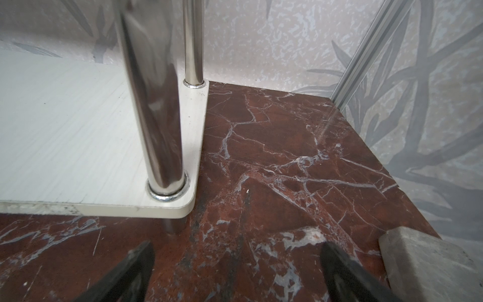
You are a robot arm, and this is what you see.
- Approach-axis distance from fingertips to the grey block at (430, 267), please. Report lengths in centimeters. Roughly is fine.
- 3 centimeters
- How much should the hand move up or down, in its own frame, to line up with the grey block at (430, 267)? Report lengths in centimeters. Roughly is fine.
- 7 centimeters down
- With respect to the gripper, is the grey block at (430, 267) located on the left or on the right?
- Right
